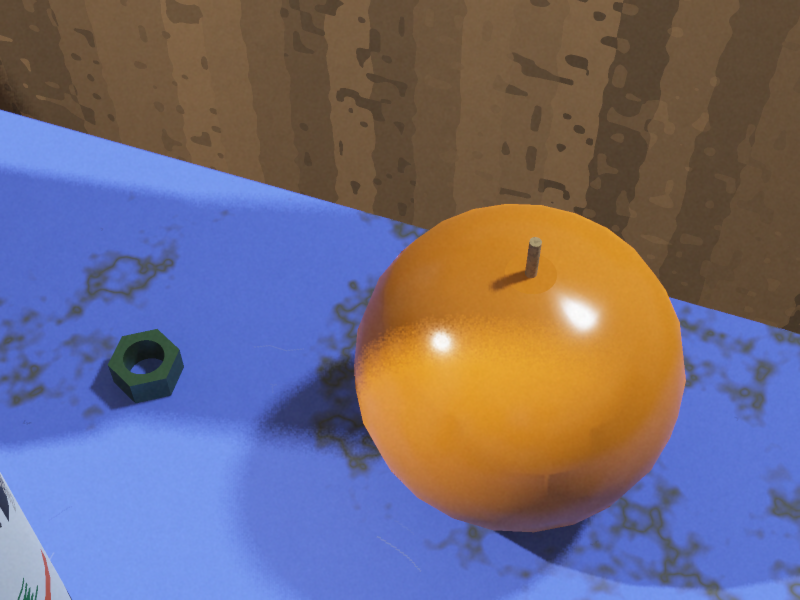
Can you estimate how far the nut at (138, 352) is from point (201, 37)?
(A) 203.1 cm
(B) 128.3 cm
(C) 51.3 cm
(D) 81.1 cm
(C) 51.3 cm

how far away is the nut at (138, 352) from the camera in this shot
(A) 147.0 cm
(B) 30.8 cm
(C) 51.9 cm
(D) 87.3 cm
(B) 30.8 cm

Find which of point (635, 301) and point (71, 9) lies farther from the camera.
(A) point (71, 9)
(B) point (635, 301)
(A) point (71, 9)

